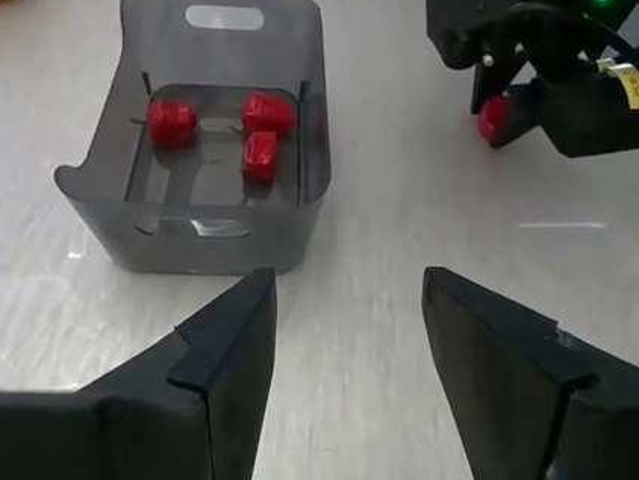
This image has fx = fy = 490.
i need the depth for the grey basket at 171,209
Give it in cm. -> 23.9 cm
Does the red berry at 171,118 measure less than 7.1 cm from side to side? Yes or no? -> Yes
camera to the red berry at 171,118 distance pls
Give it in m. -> 0.344 m
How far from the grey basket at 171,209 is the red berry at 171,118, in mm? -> 126 mm
